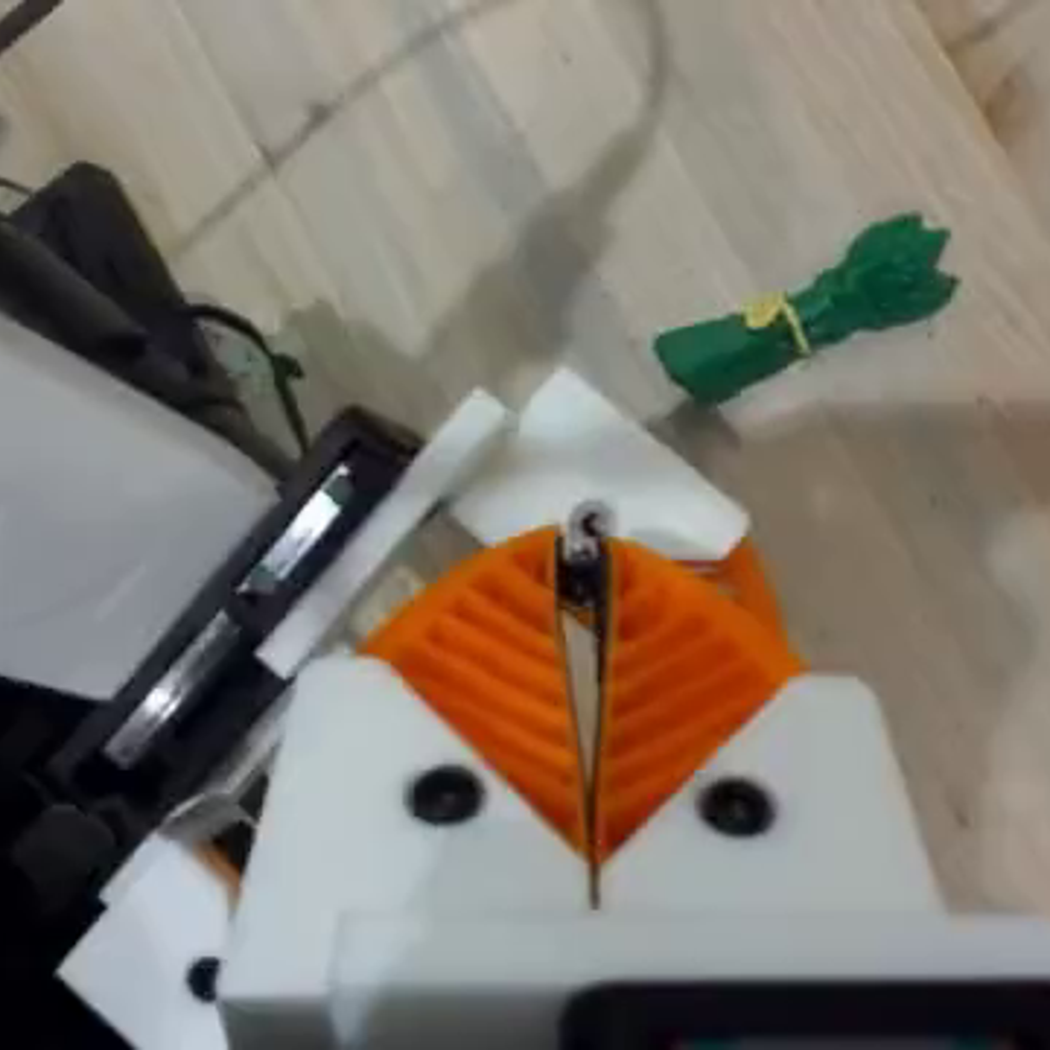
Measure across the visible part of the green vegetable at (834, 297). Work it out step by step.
Actual size ≈ 9.6 cm
Edges: (661, 369), (944, 252)
Apparent size = √((944 - 661)² + (369 - 252)²) = 306 px
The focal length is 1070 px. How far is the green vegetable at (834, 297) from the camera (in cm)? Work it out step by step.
Depth = focal length × actual size / apparent size = 1070 × 9.6 / 306 = 33.6 cm
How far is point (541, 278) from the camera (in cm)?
39.4
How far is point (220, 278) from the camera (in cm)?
42.5
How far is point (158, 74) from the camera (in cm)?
42.3
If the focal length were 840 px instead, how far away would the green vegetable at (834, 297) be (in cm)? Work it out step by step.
Depth = focal length × actual size / apparent size = 840 × 9.6 / 306 = 26.4 cm
